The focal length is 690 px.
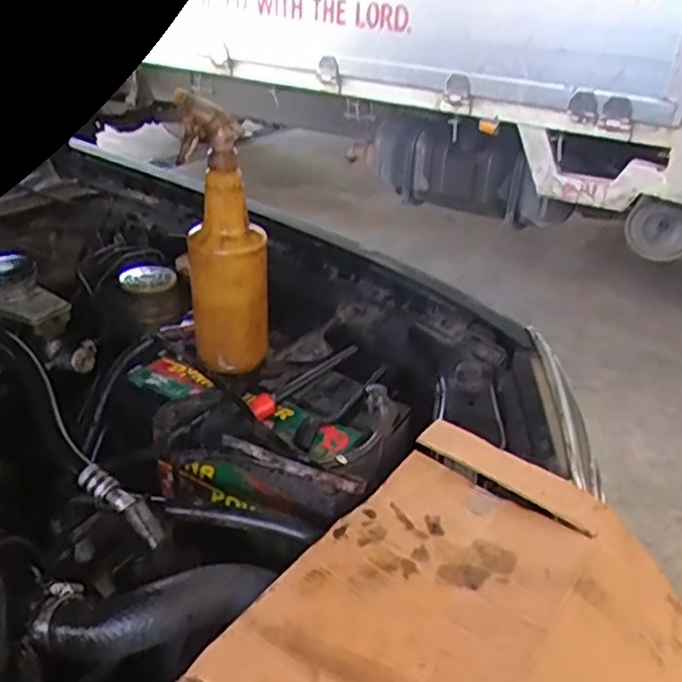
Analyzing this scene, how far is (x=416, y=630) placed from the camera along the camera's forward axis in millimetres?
537

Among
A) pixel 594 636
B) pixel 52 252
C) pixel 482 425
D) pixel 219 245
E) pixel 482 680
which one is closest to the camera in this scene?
pixel 482 680

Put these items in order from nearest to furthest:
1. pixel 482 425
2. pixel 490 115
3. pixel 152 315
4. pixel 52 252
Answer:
1. pixel 482 425
2. pixel 152 315
3. pixel 52 252
4. pixel 490 115

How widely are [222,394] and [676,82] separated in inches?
86.36

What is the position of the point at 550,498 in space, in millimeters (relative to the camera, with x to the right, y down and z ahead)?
(199, 150, 657)

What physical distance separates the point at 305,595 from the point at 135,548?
193 millimetres

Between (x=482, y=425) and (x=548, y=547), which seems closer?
(x=548, y=547)

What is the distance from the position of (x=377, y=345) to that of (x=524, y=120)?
80.41 inches

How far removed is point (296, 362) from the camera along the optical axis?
2.663 ft

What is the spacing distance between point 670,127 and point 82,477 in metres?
2.399

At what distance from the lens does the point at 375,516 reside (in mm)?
633

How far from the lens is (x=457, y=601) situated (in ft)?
1.822

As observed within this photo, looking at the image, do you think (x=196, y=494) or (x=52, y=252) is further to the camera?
(x=52, y=252)

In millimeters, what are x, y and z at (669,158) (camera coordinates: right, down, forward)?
(1170, -649, 2457)

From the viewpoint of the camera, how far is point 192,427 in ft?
2.306

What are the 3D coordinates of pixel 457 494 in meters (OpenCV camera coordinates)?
(0.109, 0.144, 0.651)

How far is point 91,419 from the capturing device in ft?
2.830

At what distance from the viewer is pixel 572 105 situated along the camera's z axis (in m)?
2.494

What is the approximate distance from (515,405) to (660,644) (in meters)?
0.298

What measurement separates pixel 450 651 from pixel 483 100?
2542 mm

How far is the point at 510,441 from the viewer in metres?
0.827

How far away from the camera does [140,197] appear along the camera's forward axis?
1.160 meters

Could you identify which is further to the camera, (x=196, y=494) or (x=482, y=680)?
(x=196, y=494)
